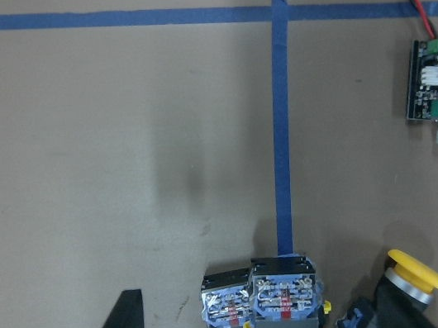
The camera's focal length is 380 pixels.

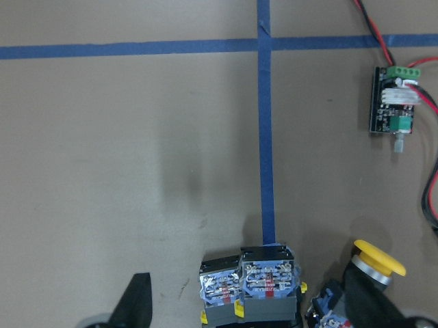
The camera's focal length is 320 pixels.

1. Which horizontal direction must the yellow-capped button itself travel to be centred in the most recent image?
left
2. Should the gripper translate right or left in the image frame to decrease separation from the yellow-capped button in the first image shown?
right
